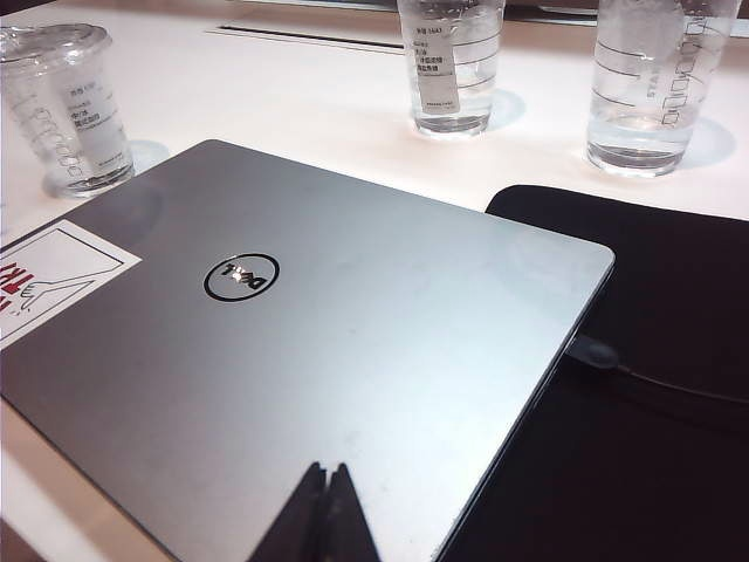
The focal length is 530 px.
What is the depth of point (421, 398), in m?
0.21
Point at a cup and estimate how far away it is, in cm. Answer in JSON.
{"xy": [59, 96], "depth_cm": 35.8}
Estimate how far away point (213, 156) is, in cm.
40.1
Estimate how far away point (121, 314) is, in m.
0.27
